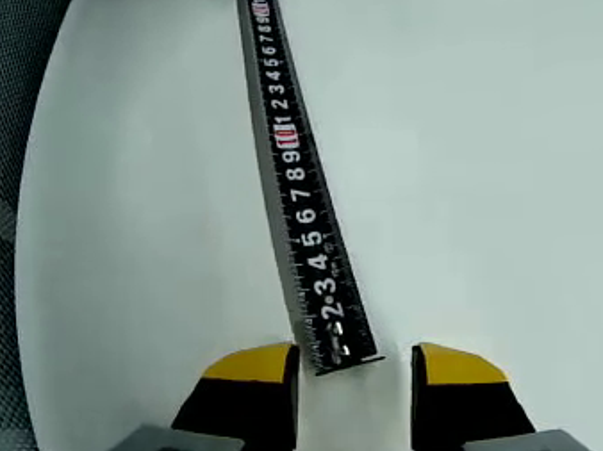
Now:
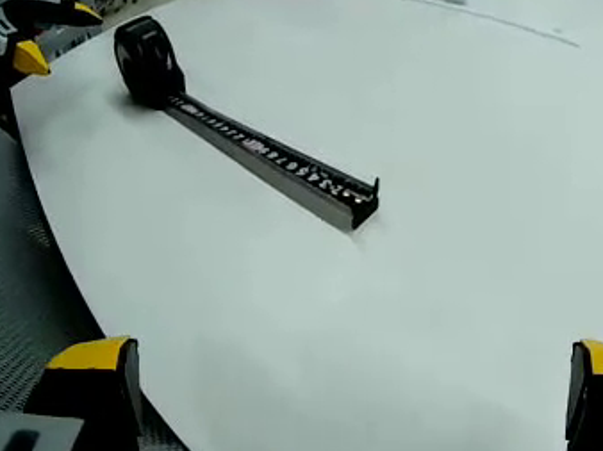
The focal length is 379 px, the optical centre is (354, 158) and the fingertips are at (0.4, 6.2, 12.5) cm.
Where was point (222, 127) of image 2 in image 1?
[271, 59]
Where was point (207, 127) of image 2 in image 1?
[256, 48]
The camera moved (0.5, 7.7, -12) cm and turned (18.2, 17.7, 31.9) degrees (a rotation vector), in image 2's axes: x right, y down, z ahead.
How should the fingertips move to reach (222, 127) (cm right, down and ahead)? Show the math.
In image 1: (271, 59)
Lens distortion: small
With the camera's turn undone = (271, 59) rotated by (-18.2, -17.7, -31.9) degrees = (130, 272)
Parallax in y = 272 − 127 = 145 px
Pixels from centre = 272 − 158 = 114 px
Depth = (focal length × move down − pixels from centre × move ahead) ÷ parallax = (379 × 7.7 − 114 × (-12)) ÷ 145 = (2918.3 − (-1368)) ÷ 145 = 4286.3 ÷ 145 = 29.6 cm
Right of the camera ≈ -10.8 cm
Down from the camera ≈ -2.6 cm
From the fingertips = (right, down, depth) − fingertips = (-10.8, -2.6, 29.6) − (0.4, 6.2, 12.5) = (-11.2, -8.8, 17.1) cm
Between the fingers? no
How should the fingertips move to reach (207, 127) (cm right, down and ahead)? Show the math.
In image 1: (256, 48)
Lens distortion: small
With the camera's turn undone = (256, 48) rotated by (-18.2, -17.7, -31.9) degrees = (107, 271)
Parallax in y = 271 − 127 = 144 px
Pixels from centre = 271 − 158 = 113 px
Depth = (focal length × move down − pixels from centre × move ahead) ÷ parallax = (379 × 7.7 − 113 × (-12)) ÷ 144 = (2918.3 − (-1356)) ÷ 144 = 4274.3 ÷ 144 = 29.7 cm
Right of the camera ≈ -12.1 cm
Down from the camera ≈ -2.6 cm
From the fingertips = (right, down, depth) − fingertips = (-12.1, -2.6, 29.7) − (0.4, 6.2, 12.5) = (-12.5, -8.8, 17.2) cm
Between the fingers? no
